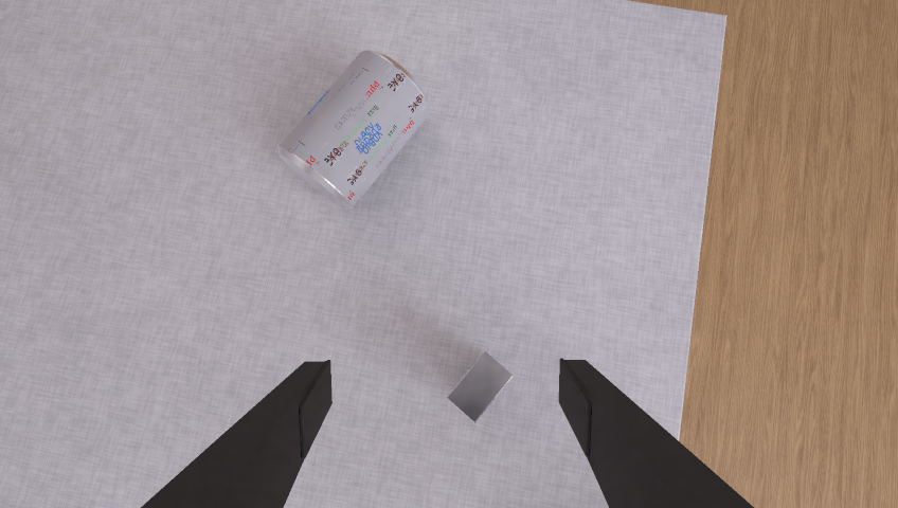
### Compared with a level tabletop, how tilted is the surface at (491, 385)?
Roughly 0 degrees

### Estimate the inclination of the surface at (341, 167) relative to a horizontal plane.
Roughly 39 degrees

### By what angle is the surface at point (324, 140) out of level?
Roughly 4 degrees

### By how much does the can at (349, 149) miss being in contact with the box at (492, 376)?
Roughly 6.1 inches

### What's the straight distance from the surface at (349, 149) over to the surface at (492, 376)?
Roughly 7.7 inches

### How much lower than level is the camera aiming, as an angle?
Roughly 78 degrees

